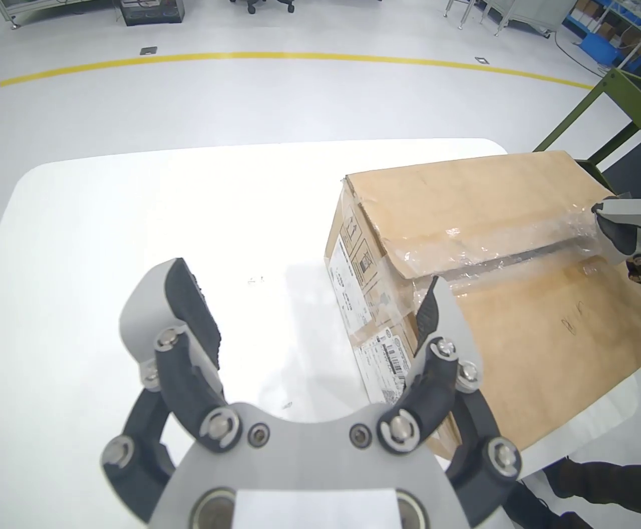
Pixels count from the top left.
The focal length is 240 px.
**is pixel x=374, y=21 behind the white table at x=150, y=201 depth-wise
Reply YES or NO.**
YES

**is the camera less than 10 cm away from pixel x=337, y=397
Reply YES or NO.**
NO

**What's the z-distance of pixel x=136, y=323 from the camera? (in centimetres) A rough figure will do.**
8

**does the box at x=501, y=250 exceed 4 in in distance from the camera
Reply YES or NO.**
YES

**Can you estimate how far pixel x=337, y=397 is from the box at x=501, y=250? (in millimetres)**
239

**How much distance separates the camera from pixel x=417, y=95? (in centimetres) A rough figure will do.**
171

